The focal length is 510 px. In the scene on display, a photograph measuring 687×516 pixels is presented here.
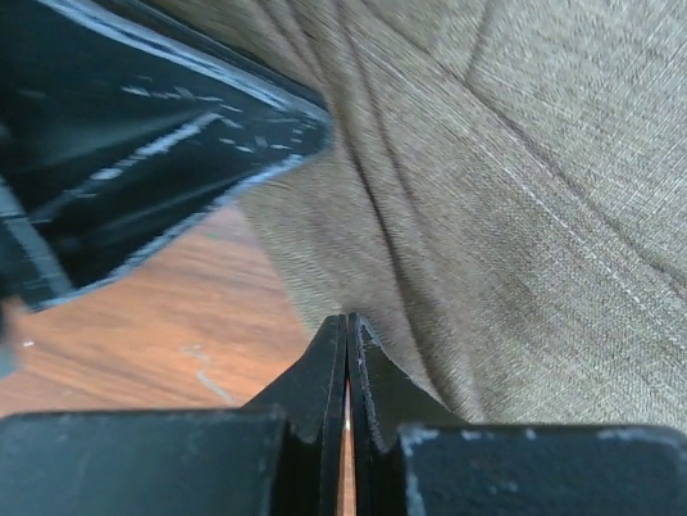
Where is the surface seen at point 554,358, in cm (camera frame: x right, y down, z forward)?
(7.4, 3.5, 17.5)

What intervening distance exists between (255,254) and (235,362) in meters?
0.054

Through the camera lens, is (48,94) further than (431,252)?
No

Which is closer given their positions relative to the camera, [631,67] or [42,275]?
[42,275]

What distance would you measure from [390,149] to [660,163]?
77 mm

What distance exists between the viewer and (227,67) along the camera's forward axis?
11.0cm

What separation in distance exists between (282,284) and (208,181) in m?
0.058

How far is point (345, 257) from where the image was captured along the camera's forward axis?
0.542 ft

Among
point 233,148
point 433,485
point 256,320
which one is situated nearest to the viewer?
point 433,485

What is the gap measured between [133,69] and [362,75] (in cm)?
6.9

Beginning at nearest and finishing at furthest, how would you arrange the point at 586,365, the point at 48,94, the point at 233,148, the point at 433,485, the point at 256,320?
the point at 433,485 → the point at 48,94 → the point at 233,148 → the point at 586,365 → the point at 256,320

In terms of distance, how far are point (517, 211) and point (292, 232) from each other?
0.234 feet

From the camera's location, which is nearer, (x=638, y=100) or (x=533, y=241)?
(x=638, y=100)

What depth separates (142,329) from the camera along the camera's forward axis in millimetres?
211

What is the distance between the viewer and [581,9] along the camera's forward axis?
0.128 metres

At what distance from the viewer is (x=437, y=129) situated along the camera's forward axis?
0.489 feet

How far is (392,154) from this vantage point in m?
0.155

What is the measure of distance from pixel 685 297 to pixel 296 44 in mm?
142

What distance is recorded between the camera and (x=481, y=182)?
154mm

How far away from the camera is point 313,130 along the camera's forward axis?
135 millimetres

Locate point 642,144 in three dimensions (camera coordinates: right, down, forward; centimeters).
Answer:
(8.4, -3.2, 13.9)

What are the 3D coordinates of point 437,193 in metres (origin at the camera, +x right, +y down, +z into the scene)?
(0.030, -0.020, 0.158)

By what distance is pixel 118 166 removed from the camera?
108mm
